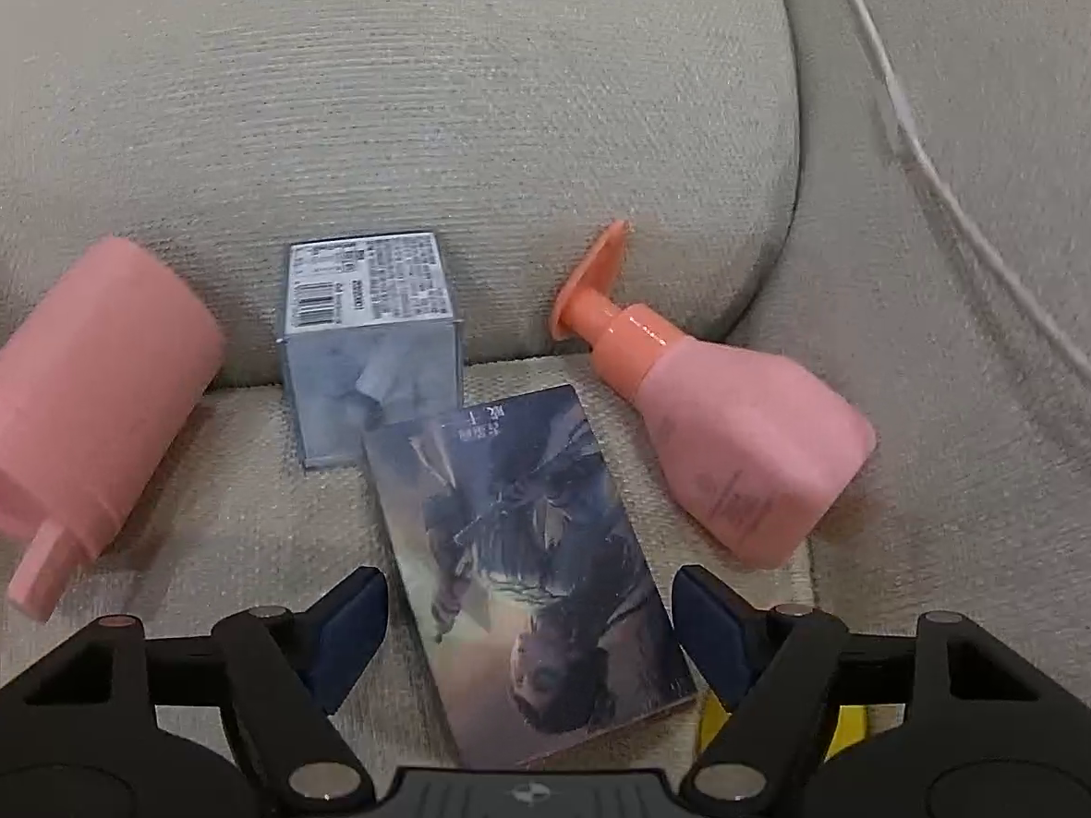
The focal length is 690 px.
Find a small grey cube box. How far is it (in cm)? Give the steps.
Location: (370, 354)
Edges: (281, 360), (460, 334)
Span in pixels = sqrt((460 - 281)^2 + (360 - 334)^2) = 181 px
Real span ≈ 4.5 cm
Distance = focal length * real span / span in pixels = 690 * 4.5 / 181 = 17.2 cm
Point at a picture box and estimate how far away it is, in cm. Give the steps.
Location: (527, 576)
Edges: (460, 409), (583, 741)
Span in pixels = sqrt((583 - 460)^2 + (741 - 409)^2) = 354 px
Real span ≈ 7.9 cm
Distance = focal length * real span / span in pixels = 690 * 7.9 / 354 = 15.4 cm
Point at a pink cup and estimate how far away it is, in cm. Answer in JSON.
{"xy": [84, 401], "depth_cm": 13.0}
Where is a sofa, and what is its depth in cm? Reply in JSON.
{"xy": [361, 78], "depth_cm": 17.9}
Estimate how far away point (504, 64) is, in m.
0.188
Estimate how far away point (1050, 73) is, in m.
0.124
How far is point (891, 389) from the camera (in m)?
0.181
